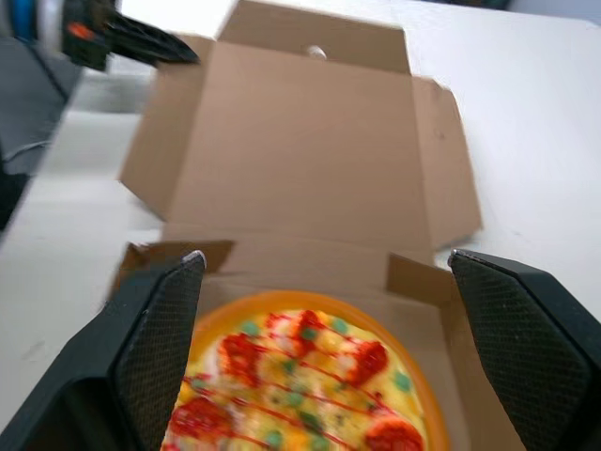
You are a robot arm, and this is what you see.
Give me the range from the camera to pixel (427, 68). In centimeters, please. Close to 44.7 cm.
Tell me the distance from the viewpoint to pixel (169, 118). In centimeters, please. Approximately 32.6 cm.
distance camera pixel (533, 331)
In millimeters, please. Pixel (533, 331) sits about 67 mm away.
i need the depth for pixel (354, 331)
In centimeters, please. Approximately 23.3 cm.
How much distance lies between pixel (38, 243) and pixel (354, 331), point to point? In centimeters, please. Straight line: 22.8 cm.
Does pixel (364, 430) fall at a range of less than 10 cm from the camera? Nope.
